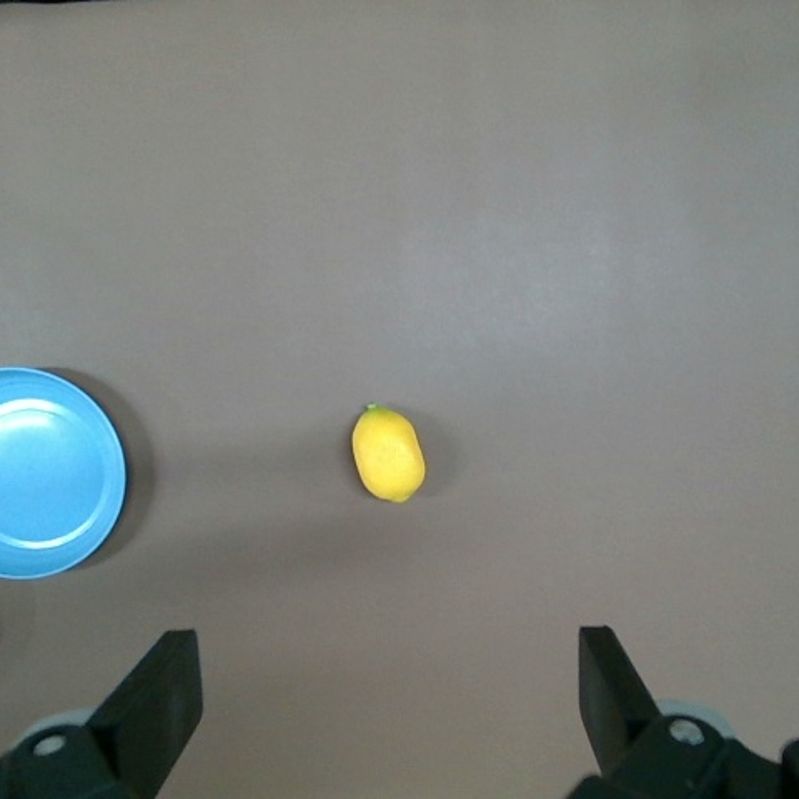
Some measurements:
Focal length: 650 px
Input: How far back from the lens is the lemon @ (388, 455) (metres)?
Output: It's about 0.57m away.
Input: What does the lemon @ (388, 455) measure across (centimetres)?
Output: Something like 6cm.
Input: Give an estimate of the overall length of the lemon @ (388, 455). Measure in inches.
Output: Looks like 4in.
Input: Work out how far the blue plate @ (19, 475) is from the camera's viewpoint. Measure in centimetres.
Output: Around 60cm.
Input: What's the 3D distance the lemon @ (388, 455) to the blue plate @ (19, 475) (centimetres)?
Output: Straight line: 35cm.
